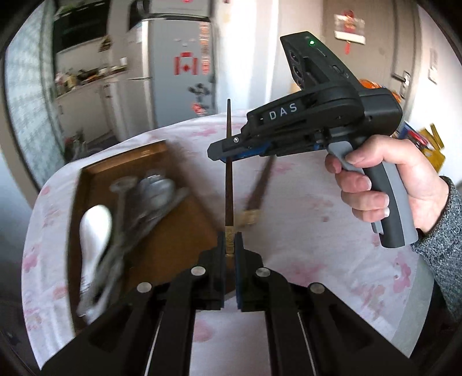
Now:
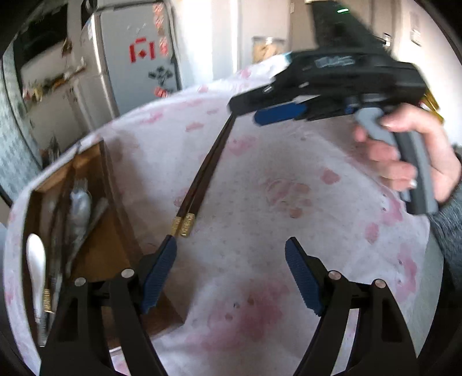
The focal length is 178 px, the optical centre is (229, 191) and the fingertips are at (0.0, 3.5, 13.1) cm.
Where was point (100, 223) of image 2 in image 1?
[180, 205]
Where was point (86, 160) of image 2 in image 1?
[148, 154]
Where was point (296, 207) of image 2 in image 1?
[325, 215]
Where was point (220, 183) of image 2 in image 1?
[272, 192]
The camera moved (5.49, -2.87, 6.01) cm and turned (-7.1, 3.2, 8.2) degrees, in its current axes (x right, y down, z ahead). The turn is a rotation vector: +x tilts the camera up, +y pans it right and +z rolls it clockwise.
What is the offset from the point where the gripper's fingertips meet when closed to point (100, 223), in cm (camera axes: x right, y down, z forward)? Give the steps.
Same point in image 1: (180, 205)
Lens distortion: too large to triangulate
Depth: about 14.6 cm
Right of the camera: about -13.2 cm
Down from the camera: about 3.3 cm
From the fingertips = (right, down, depth) - fingertips = (-13.2, 3.3, 14.6) - (0.0, 3.5, 13.1) = (-13.2, -0.2, 1.5) cm
Between the fingers? no
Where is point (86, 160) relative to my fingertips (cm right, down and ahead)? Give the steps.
Same point in image 1: (148, 154)
Lens distortion: too large to triangulate
Depth: about 21.3 cm
Right of the camera: about -22.8 cm
Down from the camera: about -4.9 cm
From the fingertips = (right, down, depth) - fingertips = (-22.8, -4.9, 21.3) - (0.0, 3.5, 13.1) = (-22.8, -8.4, 8.2) cm
Between the fingers? no
